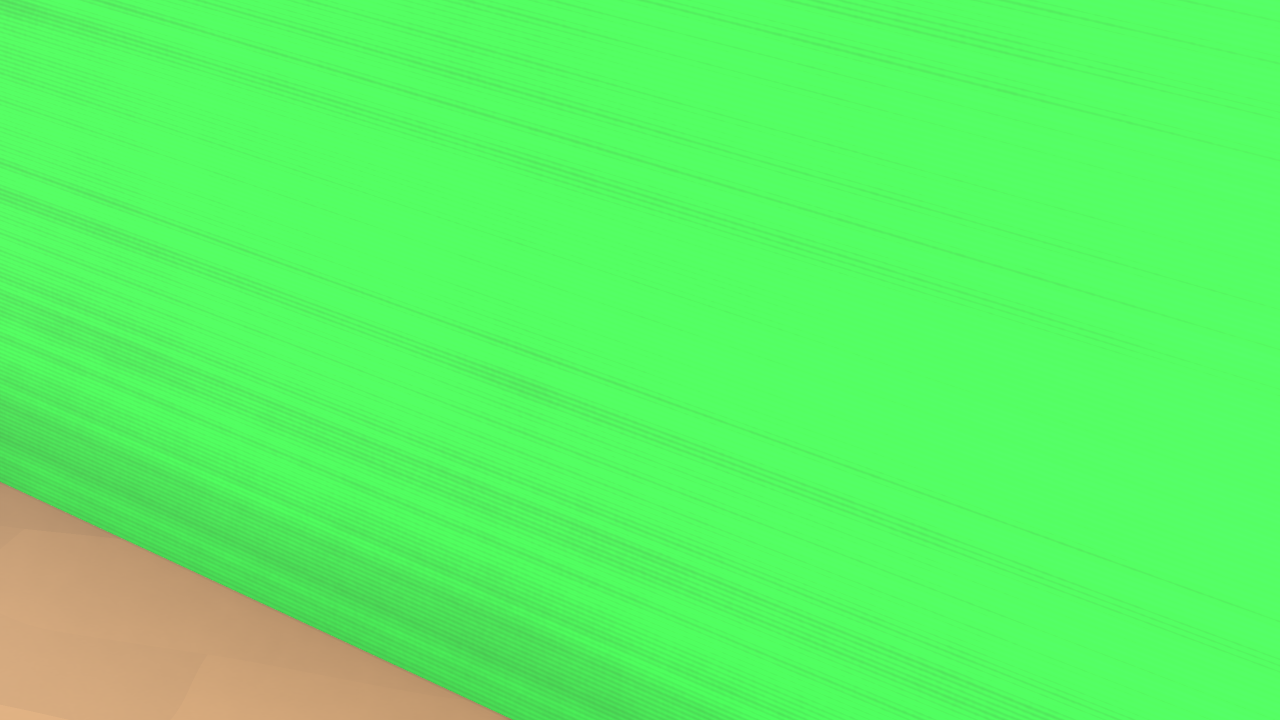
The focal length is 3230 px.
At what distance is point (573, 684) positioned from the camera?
400 millimetres

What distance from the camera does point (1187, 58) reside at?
0.314 metres

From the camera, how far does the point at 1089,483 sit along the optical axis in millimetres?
335

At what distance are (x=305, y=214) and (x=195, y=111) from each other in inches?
0.93

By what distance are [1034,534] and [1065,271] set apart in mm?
30

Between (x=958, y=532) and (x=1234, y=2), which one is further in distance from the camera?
(x=958, y=532)

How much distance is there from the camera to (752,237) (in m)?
0.360

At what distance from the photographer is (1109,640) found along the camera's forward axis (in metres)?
0.339

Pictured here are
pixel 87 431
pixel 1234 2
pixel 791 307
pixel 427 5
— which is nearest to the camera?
pixel 1234 2

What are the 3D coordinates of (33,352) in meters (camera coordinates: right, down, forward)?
(-0.087, -0.001, 0.465)

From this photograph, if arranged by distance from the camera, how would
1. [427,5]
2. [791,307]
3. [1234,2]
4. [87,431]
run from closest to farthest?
[1234,2] < [791,307] < [427,5] < [87,431]

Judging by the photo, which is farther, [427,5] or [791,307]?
[427,5]

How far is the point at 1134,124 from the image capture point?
32.0cm

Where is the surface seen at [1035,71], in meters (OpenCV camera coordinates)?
(0.040, -0.029, 0.327)

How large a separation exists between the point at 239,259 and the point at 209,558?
46 mm

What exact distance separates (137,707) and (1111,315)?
0.485 ft

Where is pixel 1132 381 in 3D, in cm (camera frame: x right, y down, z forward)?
(5.0, 0.2, 32.8)

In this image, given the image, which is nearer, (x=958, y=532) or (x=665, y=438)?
(x=958, y=532)

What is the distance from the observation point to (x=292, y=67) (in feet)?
1.342

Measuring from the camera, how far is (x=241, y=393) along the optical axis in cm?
43.3

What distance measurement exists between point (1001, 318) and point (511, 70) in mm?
74

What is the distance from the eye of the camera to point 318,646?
1.409 ft

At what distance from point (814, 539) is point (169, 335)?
0.380 feet
